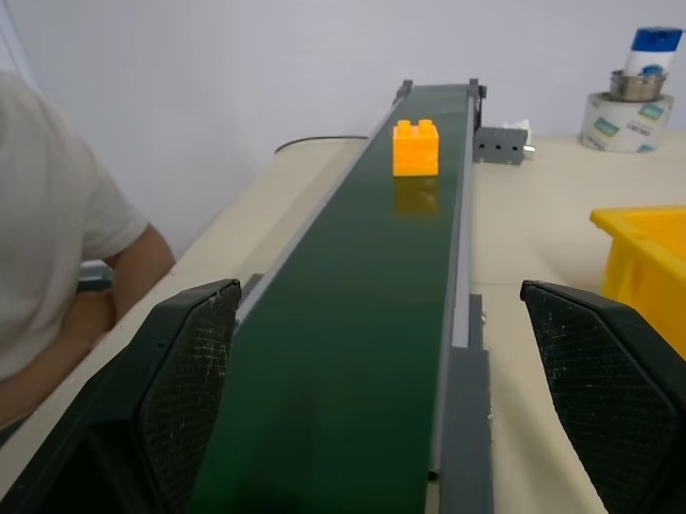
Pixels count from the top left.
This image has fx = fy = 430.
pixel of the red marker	Red marker not visible
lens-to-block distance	11.9 inches
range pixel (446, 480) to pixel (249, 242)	12.6 inches
